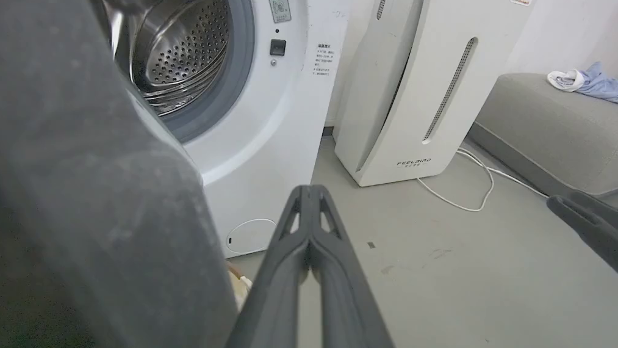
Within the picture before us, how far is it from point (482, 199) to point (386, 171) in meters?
0.41

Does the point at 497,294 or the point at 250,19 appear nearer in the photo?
the point at 250,19

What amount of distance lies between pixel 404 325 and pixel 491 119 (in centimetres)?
94.3

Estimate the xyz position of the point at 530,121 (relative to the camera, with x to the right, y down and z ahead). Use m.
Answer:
(0.808, -0.193, 1.045)

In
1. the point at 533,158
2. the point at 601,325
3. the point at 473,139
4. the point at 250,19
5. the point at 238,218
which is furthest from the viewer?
the point at 473,139

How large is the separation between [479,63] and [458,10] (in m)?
0.19

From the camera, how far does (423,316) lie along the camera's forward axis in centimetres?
66.6

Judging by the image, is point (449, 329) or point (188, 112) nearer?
point (188, 112)

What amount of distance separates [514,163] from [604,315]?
57.4 centimetres

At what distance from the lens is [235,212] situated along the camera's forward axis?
1.920ft

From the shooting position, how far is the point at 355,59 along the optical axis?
3.345ft

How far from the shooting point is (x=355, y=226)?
85.1 centimetres

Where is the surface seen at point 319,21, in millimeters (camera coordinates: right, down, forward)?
(14, -213, 410)

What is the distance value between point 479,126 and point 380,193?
0.60 m

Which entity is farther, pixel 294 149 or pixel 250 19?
pixel 294 149

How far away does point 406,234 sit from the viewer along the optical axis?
865 millimetres

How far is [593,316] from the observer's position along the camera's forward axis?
731 mm

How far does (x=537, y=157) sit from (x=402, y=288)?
759 mm

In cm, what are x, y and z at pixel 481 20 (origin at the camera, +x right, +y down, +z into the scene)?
(40.5, -36.2, 67.5)

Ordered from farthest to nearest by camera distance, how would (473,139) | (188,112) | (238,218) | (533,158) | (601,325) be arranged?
(473,139) > (533,158) > (601,325) > (238,218) > (188,112)

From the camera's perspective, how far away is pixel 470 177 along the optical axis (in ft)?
3.82

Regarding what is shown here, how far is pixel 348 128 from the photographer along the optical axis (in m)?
1.03

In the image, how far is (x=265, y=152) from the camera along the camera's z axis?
1.701 feet
